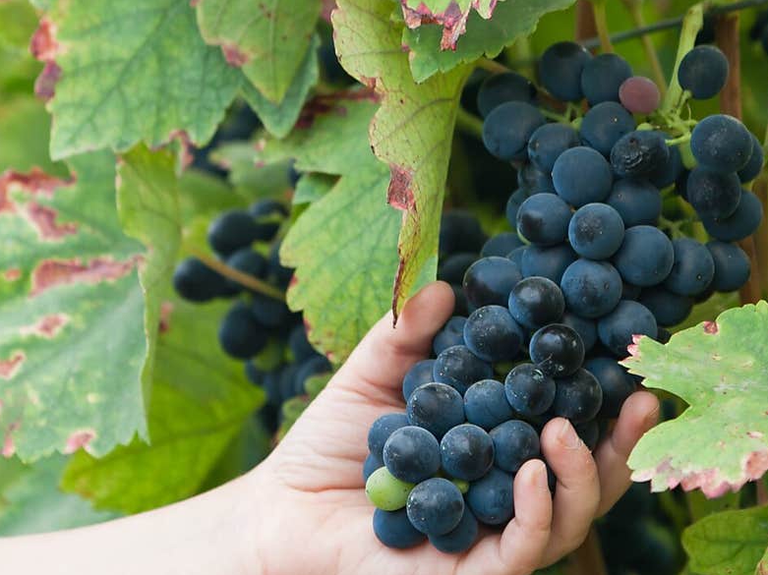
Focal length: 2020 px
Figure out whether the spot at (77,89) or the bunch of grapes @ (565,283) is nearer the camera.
the bunch of grapes @ (565,283)
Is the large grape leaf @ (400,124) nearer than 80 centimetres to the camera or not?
yes
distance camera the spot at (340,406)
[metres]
0.576 metres
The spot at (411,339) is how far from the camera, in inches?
22.0 inches
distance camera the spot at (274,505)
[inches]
22.6 inches
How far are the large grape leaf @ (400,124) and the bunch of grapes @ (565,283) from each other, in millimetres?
61 millimetres
